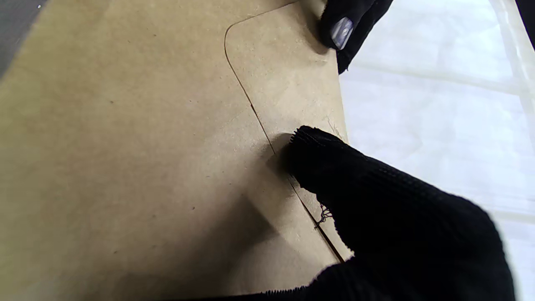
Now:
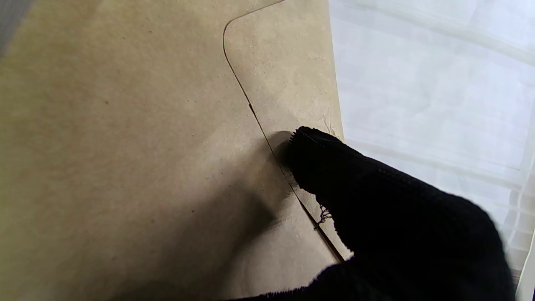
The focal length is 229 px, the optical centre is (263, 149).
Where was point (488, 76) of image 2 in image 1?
[472, 108]
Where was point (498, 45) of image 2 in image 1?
[471, 80]
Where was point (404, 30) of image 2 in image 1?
[375, 77]
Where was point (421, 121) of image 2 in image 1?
[417, 161]
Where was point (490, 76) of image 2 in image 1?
[474, 108]
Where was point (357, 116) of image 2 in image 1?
hidden
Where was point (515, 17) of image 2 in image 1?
[478, 54]
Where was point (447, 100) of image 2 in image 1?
[438, 137]
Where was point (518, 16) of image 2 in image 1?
[481, 53]
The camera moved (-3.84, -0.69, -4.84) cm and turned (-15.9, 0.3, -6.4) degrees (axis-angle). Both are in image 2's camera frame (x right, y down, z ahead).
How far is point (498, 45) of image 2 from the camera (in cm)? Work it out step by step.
In image 1: (471, 80)
Lens distortion: too large to triangulate
Depth by eye ≈ 58.6 cm
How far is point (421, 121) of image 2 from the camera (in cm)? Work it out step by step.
In image 1: (417, 161)
Lens distortion: small
With the camera's turn undone = (417, 161) rotated by (15.9, -0.3, 6.4) degrees = (419, 114)
Shift in y = 114 − 121 = -7 px, too small to triangulate
Depth by eye ≈ 55.2 cm
